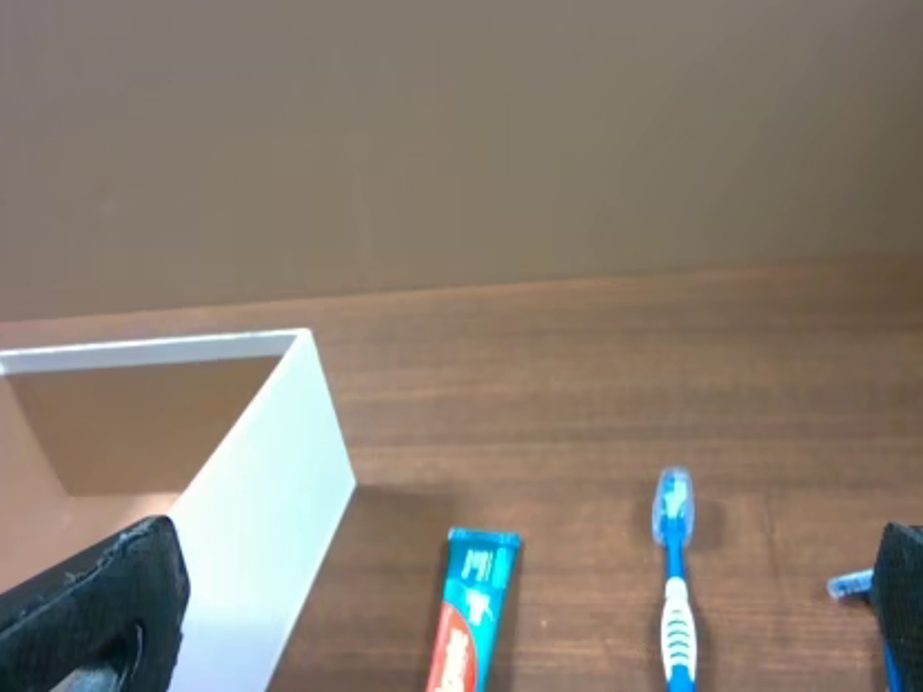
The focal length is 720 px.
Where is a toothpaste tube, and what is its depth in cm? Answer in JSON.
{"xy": [482, 548], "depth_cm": 33.8}
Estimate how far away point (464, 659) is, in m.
0.277
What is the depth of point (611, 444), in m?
0.416
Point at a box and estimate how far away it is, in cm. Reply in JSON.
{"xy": [78, 438], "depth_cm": 39.9}
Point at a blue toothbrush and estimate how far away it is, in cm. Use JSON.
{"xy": [675, 482], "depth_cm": 34.5}
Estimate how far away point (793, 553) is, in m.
0.328
